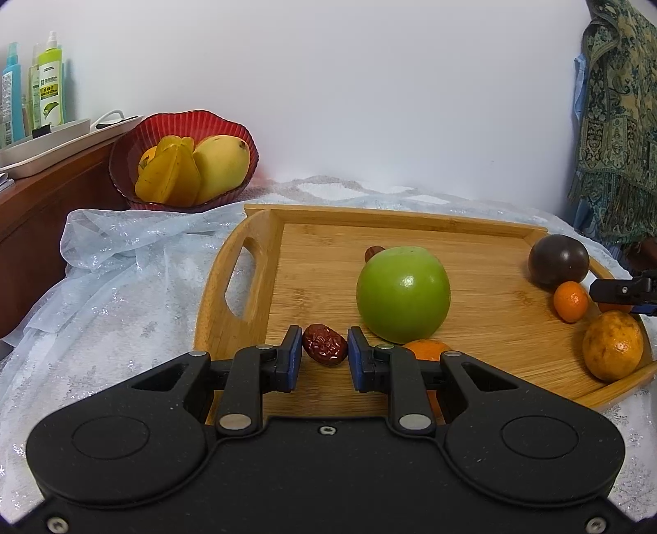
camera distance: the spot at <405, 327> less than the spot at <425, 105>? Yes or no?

yes

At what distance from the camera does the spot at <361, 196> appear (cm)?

46.1

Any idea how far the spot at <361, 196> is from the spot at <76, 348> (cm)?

41.4

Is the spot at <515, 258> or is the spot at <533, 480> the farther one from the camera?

spot at <515, 258>

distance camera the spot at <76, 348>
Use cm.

16.6

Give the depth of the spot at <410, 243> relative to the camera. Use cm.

30.1

